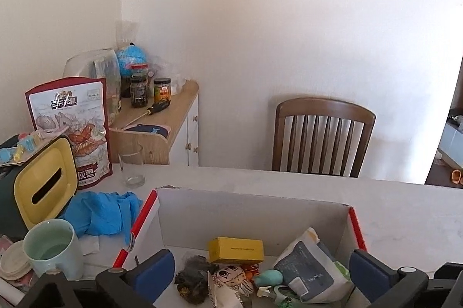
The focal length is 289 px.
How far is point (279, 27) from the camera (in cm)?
105.8
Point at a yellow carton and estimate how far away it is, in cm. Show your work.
Location: (236, 249)
Edge pixels: (207, 249), (263, 251)
Apparent size = √((263 - 207)² + (251 - 249)²) = 56 px
Actual size ≈ 7.8 cm
Distance = focal length × actual size / apparent size = 289 × 7.8 / 56 = 40.3 cm
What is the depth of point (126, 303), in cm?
7.2
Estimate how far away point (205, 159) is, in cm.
135.3
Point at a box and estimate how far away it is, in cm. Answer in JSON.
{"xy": [250, 203], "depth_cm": 39.3}
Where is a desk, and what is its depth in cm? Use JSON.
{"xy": [419, 209], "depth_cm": 59.5}
